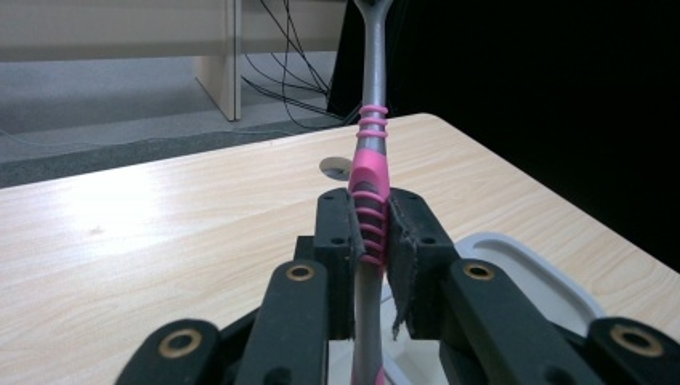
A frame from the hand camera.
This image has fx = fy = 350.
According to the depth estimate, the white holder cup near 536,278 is nineteen centimetres from the camera.
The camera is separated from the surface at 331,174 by forty-two centimetres.
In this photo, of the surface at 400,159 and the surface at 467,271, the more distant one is the surface at 400,159.
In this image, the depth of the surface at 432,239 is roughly eight centimetres.
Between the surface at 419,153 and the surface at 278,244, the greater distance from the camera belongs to the surface at 419,153.
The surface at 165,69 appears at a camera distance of one hundred ninety-nine centimetres.
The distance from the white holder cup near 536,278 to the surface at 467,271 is fifteen centimetres.
